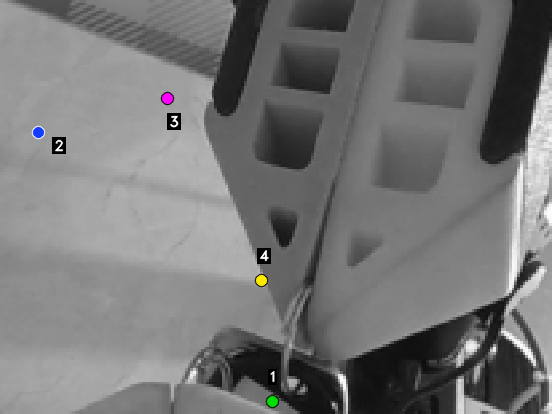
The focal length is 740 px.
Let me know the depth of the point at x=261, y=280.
roughly 537 mm
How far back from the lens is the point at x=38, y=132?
roughly 574 mm
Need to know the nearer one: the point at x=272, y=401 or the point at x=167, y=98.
the point at x=272, y=401
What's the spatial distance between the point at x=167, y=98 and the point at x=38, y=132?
roughly 139 mm
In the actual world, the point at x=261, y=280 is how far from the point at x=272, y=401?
roughly 419 mm
